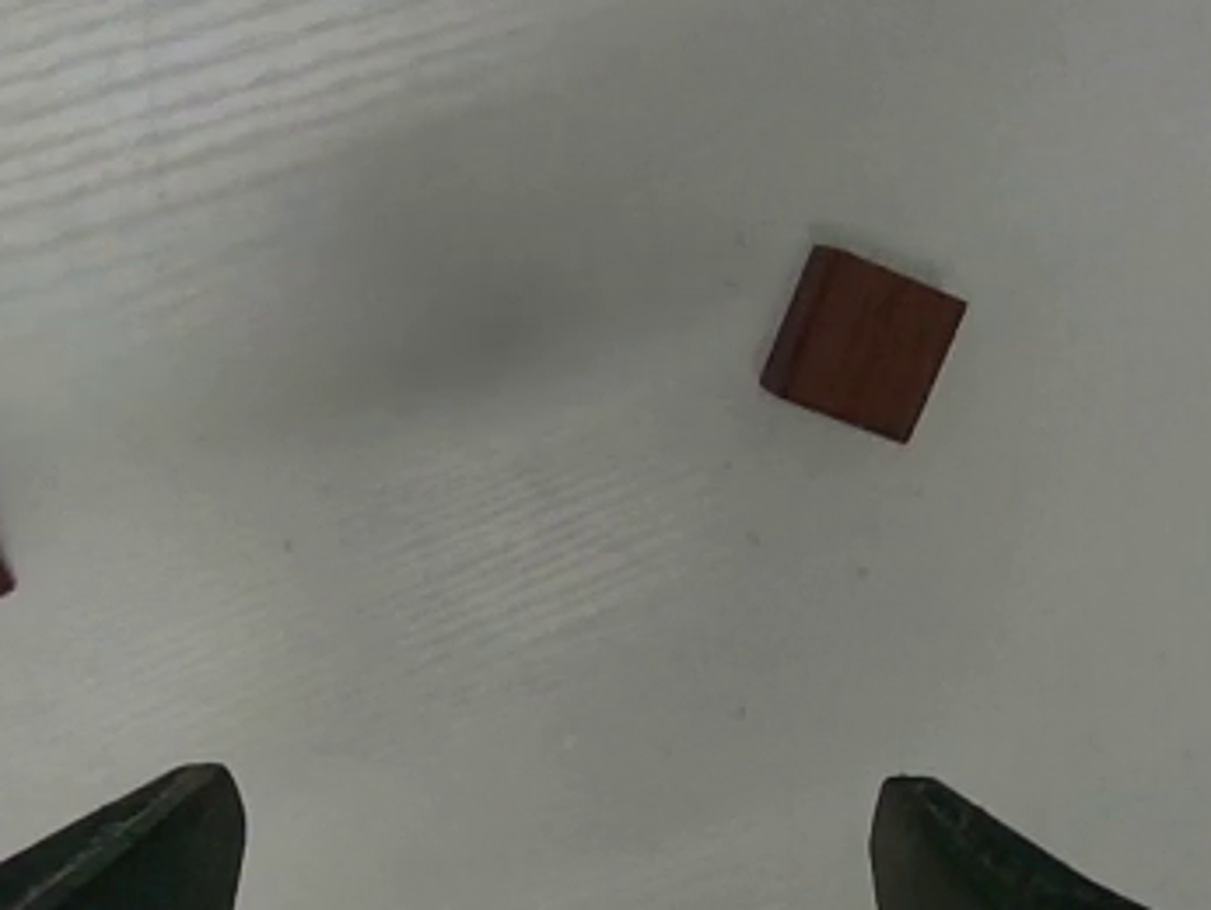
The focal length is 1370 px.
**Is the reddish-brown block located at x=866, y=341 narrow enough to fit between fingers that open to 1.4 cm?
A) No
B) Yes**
A

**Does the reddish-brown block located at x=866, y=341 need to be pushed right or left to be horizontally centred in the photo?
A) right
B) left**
B

